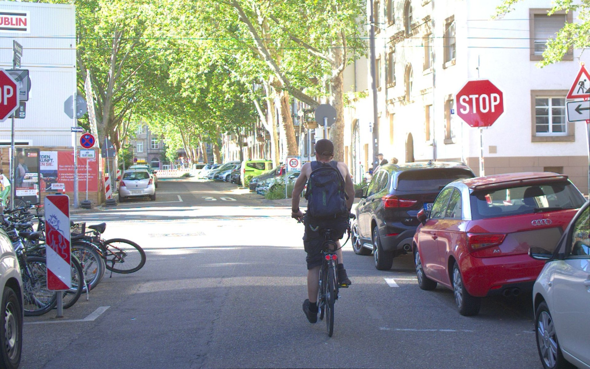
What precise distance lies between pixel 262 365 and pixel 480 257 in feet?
11.2

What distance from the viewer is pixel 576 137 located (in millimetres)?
41663

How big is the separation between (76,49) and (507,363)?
40999 millimetres

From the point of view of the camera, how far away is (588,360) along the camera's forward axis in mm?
6885

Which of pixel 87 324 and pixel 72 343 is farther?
pixel 87 324

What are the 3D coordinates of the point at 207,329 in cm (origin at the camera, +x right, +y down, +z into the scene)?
(-80, 139, 990)

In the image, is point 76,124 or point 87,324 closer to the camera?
point 87,324

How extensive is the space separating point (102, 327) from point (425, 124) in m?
39.9

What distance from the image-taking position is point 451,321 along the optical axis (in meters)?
10.7

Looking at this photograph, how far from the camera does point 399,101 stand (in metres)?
54.6

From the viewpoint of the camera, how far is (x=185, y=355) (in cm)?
858

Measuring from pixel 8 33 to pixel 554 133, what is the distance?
23512mm

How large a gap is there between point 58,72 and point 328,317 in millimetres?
38326

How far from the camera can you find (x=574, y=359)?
754cm

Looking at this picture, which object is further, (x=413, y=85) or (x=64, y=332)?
(x=413, y=85)

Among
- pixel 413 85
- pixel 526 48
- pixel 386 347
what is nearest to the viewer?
pixel 386 347

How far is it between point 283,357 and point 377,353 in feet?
2.70

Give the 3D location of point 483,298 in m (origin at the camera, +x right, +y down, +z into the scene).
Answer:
(1.94, 1.18, 10.70)

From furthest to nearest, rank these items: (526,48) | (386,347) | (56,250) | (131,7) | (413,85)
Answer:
1. (413,85)
2. (131,7)
3. (526,48)
4. (56,250)
5. (386,347)

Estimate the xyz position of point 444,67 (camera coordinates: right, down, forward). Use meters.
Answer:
(6.59, -4.90, 45.74)

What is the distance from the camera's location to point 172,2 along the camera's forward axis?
4833cm

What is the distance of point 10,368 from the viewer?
7860 millimetres

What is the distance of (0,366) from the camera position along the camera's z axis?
781 centimetres
